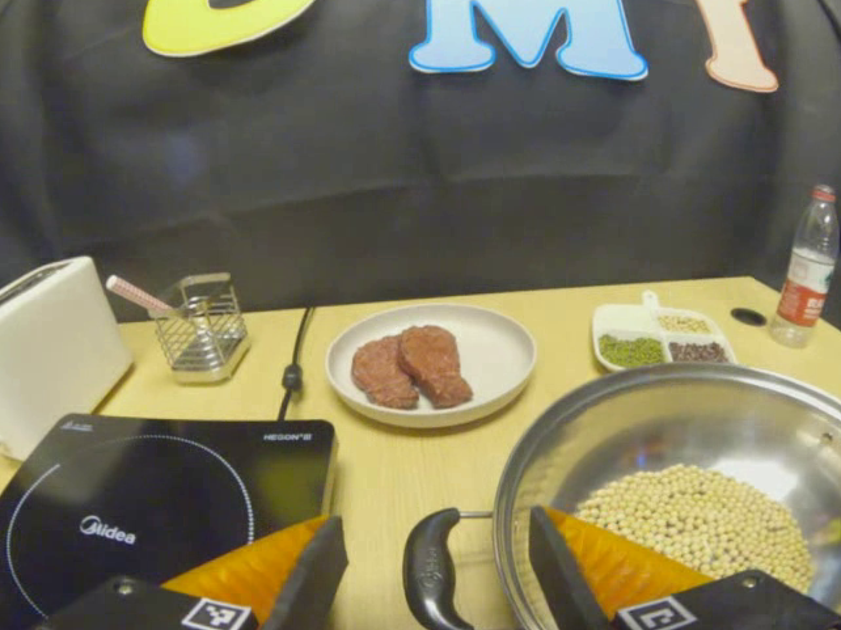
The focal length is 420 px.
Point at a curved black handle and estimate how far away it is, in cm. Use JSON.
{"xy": [431, 574], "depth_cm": 14.6}
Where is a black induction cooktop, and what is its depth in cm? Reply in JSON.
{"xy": [140, 495], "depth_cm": 20.2}
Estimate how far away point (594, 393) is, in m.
0.252
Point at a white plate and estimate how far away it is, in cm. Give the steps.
Location: (495, 341)
Opposite edges: (326, 366), (532, 366)
Size in the image = 532 - 326 = 206 px
Actual size ~ 20.7 cm
Depth = focal length * actual size / size in the image = 420 * 20.7 / 206 = 42.2 cm
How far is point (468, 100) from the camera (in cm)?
49.1
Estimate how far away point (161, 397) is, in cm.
39.3
